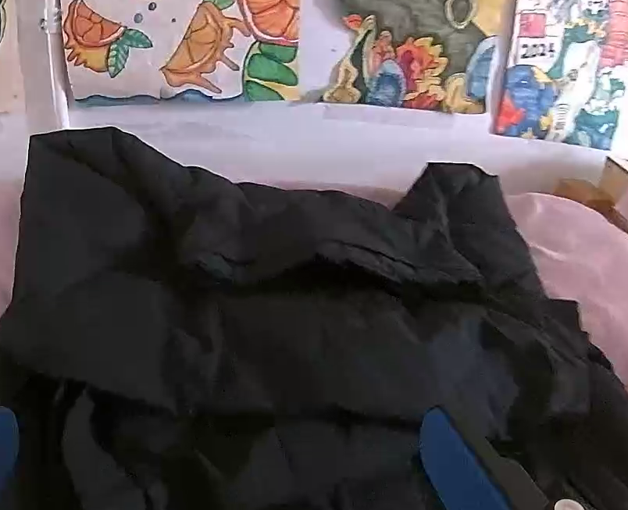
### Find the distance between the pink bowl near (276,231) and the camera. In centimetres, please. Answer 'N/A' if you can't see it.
N/A

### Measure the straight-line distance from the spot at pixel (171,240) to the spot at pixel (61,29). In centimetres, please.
28.3

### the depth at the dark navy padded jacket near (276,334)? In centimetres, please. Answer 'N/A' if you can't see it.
28.4

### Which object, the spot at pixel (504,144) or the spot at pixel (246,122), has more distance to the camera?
spot at pixel (504,144)

